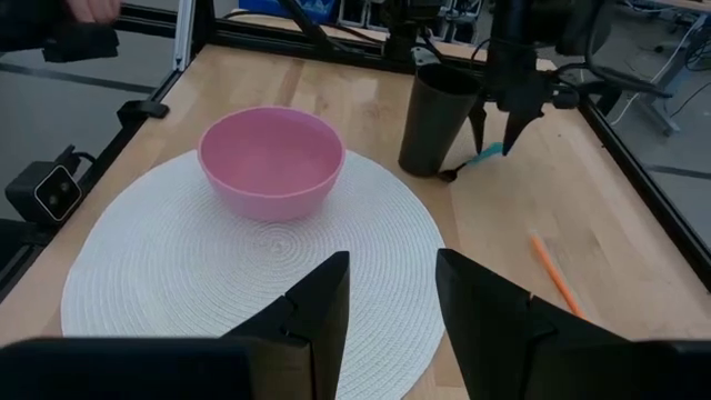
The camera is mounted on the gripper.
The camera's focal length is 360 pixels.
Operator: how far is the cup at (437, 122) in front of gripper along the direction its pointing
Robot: Something like 33 cm.
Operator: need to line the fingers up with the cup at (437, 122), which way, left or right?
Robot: For the cup at (437, 122), it's right.
